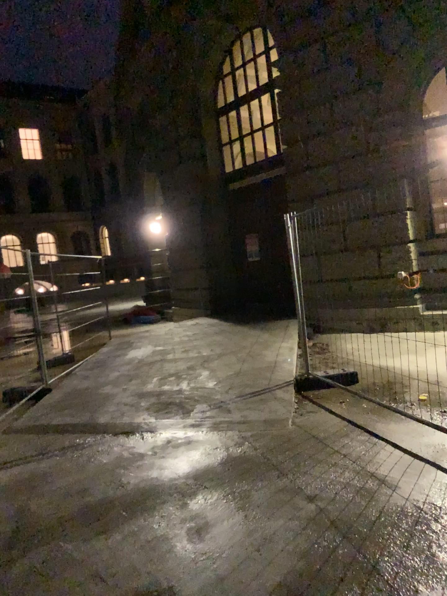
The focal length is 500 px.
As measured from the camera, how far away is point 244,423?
4.40m

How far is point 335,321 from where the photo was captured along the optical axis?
4.78 meters

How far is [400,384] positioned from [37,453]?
304cm

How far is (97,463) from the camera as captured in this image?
384 cm

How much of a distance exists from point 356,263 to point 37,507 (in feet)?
10.0

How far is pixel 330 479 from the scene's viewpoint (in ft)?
10.3

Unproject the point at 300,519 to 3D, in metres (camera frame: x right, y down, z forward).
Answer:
(0.42, 1.23, 2.68)

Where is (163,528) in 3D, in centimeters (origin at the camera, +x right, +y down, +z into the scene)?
(-33, 131, 274)

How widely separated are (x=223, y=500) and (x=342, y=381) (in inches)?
78.0

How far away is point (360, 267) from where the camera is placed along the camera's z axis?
13.9ft

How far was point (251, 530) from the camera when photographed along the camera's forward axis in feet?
8.59

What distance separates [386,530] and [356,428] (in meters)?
1.53

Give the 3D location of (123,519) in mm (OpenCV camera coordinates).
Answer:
(-577, 1327, 2895)

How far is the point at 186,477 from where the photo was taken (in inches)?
133

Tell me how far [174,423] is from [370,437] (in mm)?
1761

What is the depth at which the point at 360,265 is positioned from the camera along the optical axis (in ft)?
13.9

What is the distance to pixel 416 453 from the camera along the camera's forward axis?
339 centimetres
